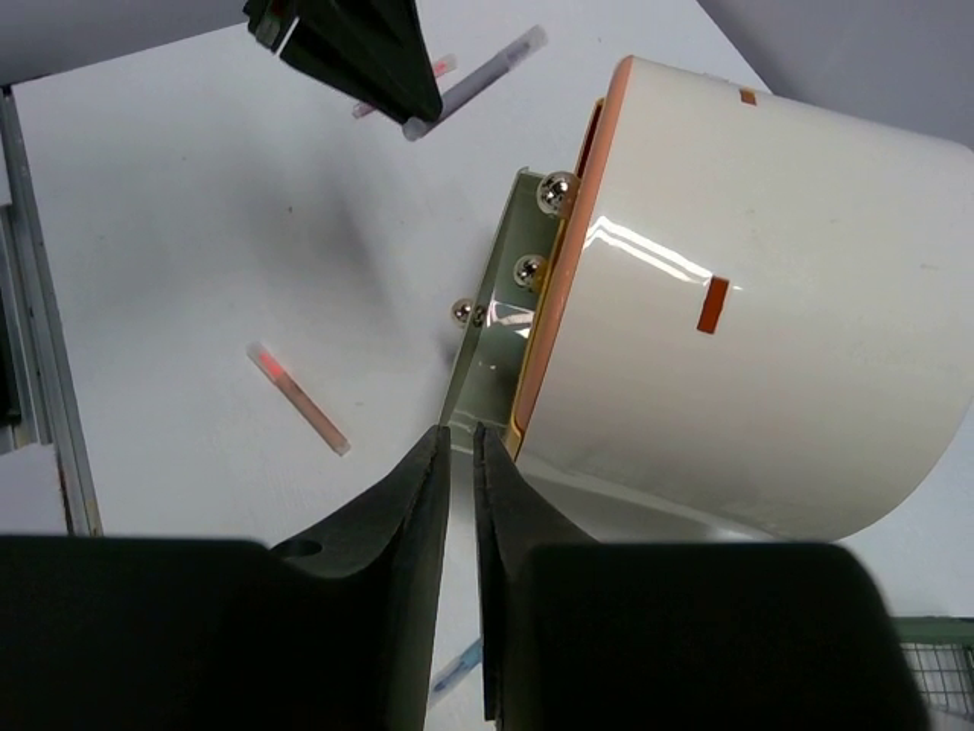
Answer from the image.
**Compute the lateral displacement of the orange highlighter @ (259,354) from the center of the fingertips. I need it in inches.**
7.1 inches to the left.

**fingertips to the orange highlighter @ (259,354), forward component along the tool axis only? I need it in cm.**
Roughly 23.5 centimetres ahead of the tips.

